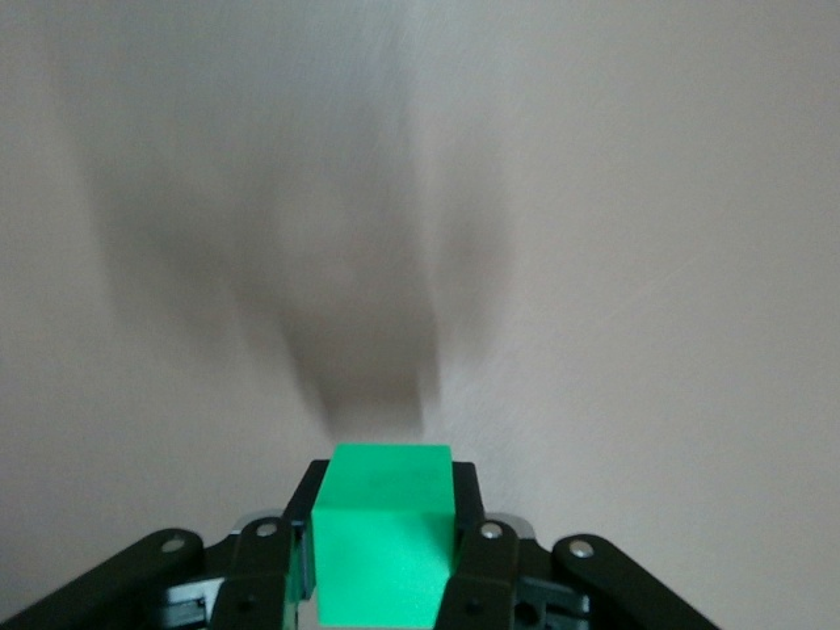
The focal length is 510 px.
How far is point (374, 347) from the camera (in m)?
0.186
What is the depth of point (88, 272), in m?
0.174
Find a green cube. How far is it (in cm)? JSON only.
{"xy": [383, 515], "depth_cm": 12.1}
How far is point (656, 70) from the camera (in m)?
0.169
